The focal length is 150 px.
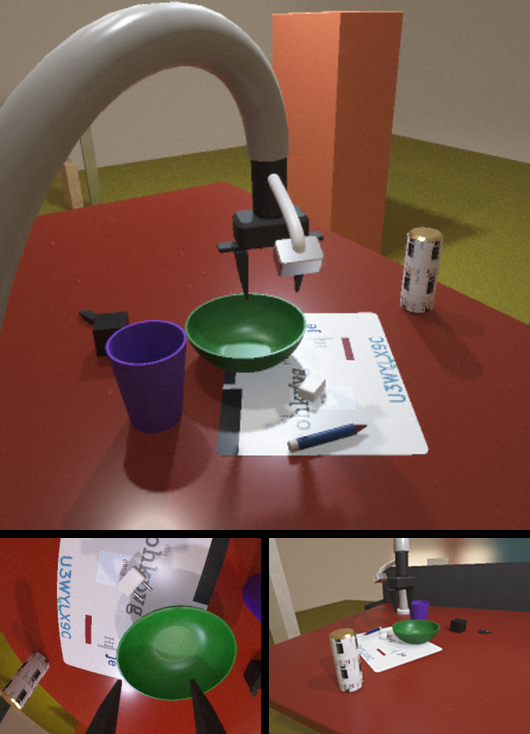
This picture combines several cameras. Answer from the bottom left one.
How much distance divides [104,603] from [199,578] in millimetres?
141

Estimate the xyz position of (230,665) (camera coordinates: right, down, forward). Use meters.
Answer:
(0.143, 0.046, 0.183)

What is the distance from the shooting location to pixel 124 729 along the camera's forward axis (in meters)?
0.456

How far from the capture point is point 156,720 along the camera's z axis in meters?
0.386

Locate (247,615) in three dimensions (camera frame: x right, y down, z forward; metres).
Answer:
(0.188, -0.032, 0.188)

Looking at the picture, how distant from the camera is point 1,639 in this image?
1646mm

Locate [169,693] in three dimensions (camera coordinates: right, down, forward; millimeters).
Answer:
(65, 101, 244)

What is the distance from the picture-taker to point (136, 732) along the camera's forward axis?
1.498 ft

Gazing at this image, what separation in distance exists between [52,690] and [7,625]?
0.722 ft

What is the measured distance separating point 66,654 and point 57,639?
0.035 m

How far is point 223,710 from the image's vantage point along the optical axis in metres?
0.334

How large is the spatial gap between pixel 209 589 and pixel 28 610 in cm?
32.5

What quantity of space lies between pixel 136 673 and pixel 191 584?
0.161m

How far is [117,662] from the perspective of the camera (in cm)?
20.6

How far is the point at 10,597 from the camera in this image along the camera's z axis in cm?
24.9

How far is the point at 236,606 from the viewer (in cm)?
18.6

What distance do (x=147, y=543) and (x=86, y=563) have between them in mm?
89

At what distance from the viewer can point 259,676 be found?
0.646 ft
